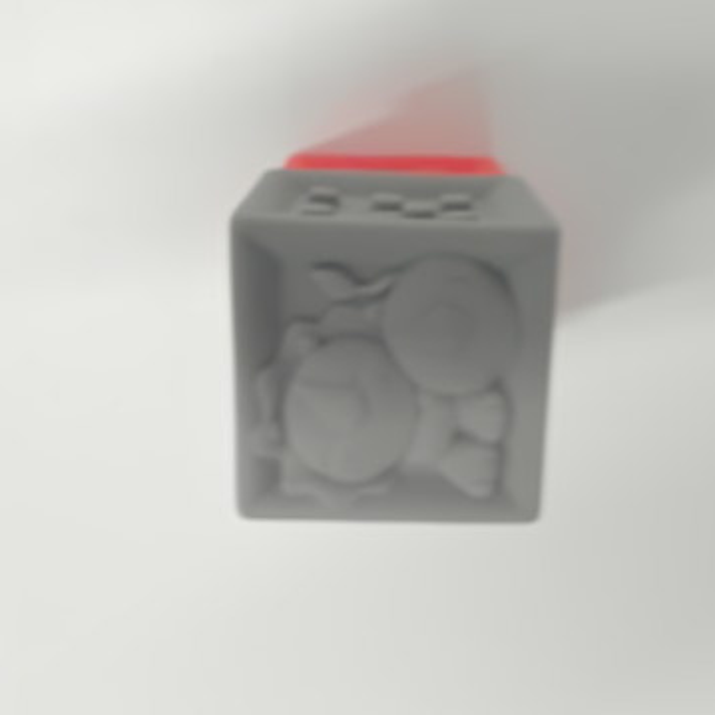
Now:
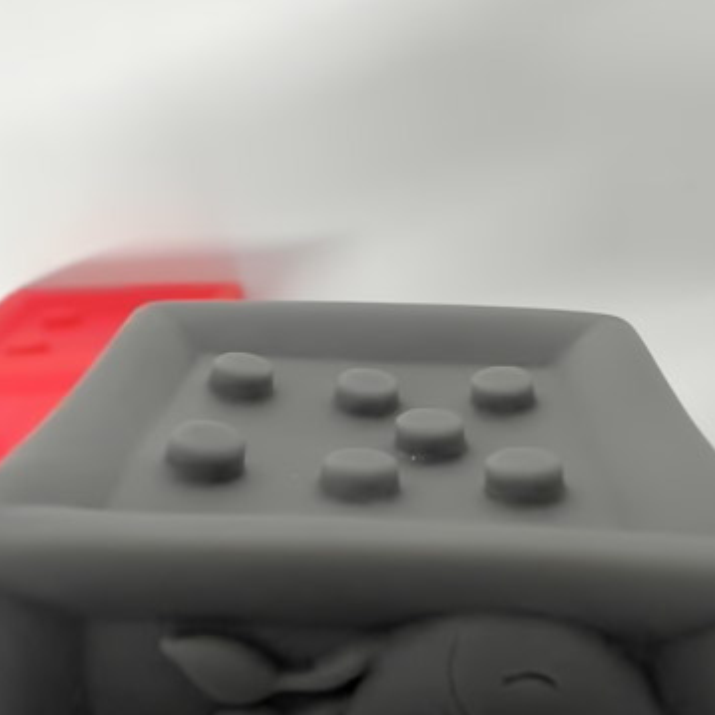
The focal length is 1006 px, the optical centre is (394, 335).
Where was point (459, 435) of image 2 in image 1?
moved
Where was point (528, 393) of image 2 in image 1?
moved
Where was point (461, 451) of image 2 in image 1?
moved
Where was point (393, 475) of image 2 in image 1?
moved
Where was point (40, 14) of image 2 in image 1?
out of view
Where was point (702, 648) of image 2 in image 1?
on the gripper
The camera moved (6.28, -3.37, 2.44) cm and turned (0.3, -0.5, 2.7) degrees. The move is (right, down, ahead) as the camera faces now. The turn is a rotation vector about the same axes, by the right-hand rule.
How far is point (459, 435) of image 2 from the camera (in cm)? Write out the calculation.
In image 1: it moved, so can't triangulate
Estimated depth ≈ 8.2 cm
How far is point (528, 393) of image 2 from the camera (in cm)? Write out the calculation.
In image 1: it moved, so can't triangulate
Estimated depth ≈ 9.2 cm
